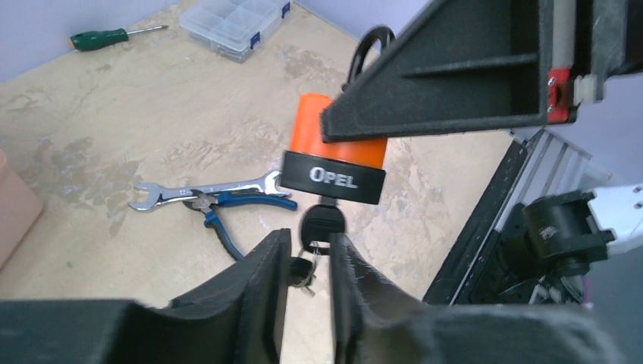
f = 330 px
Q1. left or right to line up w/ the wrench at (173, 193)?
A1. left

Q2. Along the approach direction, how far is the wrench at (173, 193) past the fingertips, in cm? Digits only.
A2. 21

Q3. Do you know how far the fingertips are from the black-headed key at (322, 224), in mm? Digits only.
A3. 10

